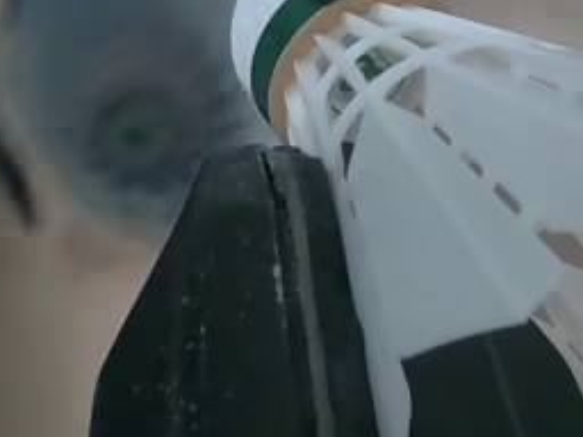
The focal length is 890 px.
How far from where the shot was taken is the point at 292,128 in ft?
0.318

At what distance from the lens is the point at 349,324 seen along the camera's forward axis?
0.066 meters

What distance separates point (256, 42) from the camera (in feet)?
0.349

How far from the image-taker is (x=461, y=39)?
0.093 m

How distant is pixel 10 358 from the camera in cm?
23.3

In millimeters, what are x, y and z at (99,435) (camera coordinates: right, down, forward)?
(-13, 14, 61)

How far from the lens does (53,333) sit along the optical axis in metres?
0.239

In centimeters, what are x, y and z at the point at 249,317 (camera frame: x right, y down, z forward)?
(-0.3, 0.7, 6.3)

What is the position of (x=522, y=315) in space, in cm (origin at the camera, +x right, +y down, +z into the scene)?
(1.6, 0.7, 6.6)

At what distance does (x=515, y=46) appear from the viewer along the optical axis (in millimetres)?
92

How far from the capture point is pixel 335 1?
100 mm

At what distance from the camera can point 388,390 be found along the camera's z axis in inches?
2.47
